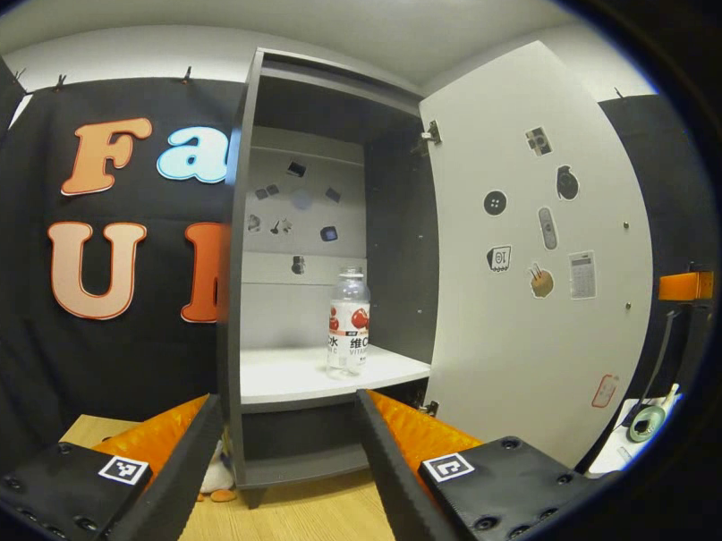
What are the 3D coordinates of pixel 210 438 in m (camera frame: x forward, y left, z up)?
(0.103, 0.066, -0.093)

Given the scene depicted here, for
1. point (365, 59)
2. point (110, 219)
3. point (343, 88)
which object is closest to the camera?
point (343, 88)

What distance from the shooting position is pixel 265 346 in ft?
2.02

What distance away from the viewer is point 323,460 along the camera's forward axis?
0.42 m

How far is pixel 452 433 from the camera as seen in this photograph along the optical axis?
10.1 cm

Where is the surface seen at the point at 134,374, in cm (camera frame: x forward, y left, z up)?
(56.1, 59.2, -33.4)

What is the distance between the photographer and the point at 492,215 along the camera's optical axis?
41.1cm

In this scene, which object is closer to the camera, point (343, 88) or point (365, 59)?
point (343, 88)

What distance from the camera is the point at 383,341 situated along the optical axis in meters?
0.66

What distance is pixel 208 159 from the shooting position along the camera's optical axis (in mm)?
722

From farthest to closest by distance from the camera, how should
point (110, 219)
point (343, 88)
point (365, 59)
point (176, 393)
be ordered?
point (365, 59) → point (176, 393) → point (110, 219) → point (343, 88)

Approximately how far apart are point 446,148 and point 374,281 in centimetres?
39.2

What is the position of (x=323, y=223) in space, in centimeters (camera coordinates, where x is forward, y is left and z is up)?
(70.8, 9.1, 13.4)

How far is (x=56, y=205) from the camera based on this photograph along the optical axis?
1.479 ft

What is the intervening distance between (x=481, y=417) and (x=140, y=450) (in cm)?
45.8

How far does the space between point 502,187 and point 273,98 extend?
18.27 inches

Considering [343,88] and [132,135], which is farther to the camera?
[132,135]

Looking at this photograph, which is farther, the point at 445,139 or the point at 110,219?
the point at 110,219

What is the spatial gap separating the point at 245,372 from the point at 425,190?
0.51 metres

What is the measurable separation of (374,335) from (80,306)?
792mm

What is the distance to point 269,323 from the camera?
62.1 centimetres

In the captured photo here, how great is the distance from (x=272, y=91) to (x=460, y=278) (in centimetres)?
51.5

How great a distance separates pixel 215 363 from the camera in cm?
68.0
